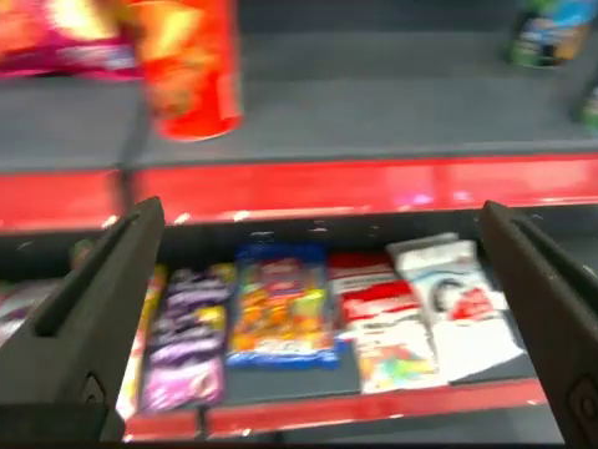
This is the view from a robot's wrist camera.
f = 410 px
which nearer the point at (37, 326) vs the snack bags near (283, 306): The point at (37, 326).
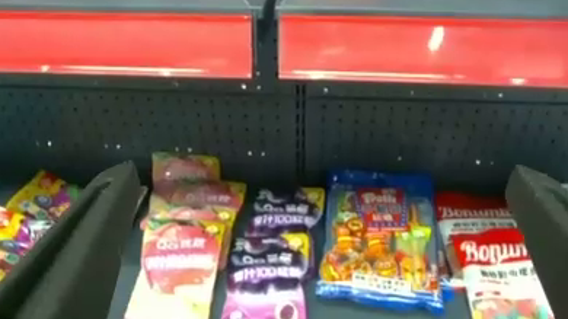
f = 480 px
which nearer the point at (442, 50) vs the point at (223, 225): The point at (442, 50).
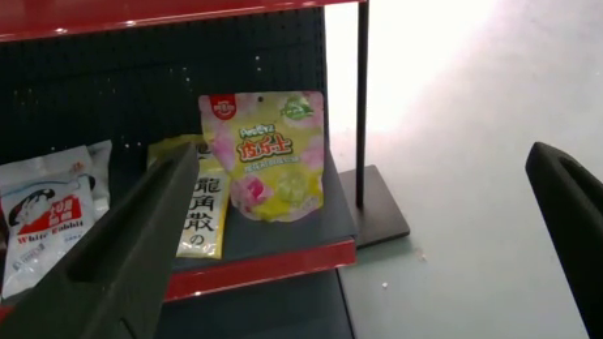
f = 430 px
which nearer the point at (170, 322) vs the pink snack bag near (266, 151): The pink snack bag near (266, 151).
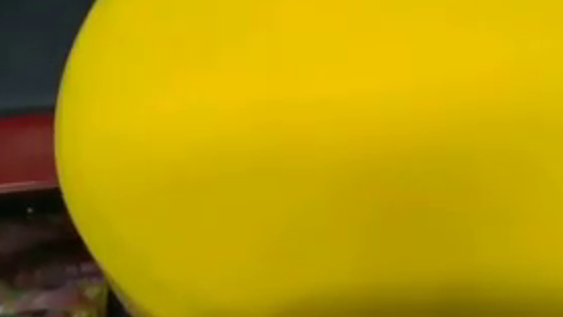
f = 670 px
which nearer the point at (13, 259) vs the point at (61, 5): The point at (61, 5).
